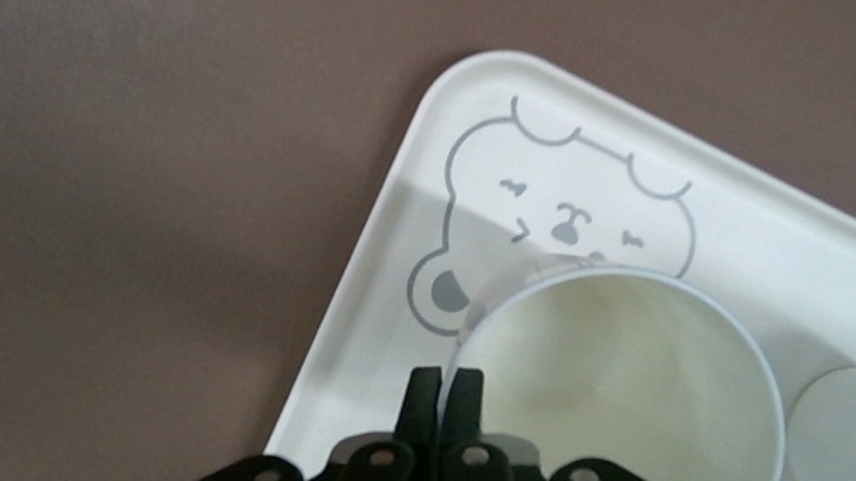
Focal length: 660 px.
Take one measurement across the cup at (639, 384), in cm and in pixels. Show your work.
Real span ≈ 7.8 cm
Edges: (463, 329), (784, 430)
Span in the image = √((784 − 463)² + (430 − 329)²) = 337 px
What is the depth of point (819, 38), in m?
0.267
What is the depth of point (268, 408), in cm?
23.0
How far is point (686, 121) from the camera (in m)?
0.258
